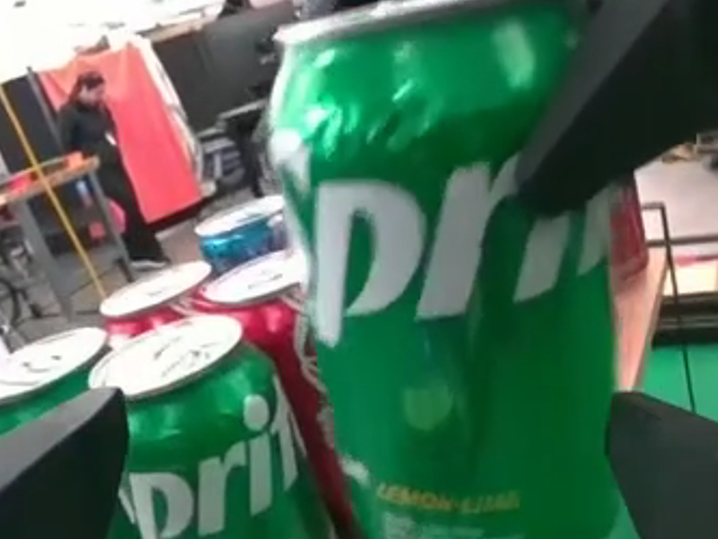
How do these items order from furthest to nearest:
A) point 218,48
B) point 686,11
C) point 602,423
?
point 218,48 > point 602,423 > point 686,11

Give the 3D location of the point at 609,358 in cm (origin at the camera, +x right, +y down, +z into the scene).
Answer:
(4.8, 1.7, 13.8)

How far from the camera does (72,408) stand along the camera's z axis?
0.093 metres

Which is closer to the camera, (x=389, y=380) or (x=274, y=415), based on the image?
(x=389, y=380)

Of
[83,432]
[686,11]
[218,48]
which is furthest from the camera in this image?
[218,48]

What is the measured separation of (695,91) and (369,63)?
5.3 centimetres

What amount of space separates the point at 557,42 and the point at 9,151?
4.703 metres

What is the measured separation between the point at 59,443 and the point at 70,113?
16.111 ft

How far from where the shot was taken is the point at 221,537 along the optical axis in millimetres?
213

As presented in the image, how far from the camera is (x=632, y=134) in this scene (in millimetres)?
115

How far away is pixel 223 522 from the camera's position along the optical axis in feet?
0.692

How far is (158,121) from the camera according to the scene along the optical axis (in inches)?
199.91

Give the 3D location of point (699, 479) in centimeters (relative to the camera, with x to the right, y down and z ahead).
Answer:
(4.2, 2.6, 8.8)

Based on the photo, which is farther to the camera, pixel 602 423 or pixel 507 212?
pixel 602 423

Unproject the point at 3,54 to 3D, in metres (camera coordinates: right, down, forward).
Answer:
(-2.521, -1.520, 4.798)

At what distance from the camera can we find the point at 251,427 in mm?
210

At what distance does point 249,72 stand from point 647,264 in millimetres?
3967

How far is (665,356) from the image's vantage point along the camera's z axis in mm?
642

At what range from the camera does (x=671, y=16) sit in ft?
0.360

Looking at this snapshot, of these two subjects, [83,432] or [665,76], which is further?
[665,76]

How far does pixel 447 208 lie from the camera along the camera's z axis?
0.114 meters

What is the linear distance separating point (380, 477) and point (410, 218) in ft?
0.183

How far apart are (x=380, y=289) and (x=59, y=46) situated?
552.5 centimetres
